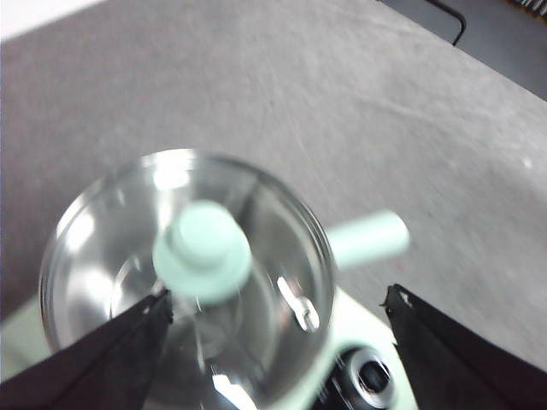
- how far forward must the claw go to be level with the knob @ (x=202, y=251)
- ~5.8 cm
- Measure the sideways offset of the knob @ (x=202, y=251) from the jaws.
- 3.7 cm left
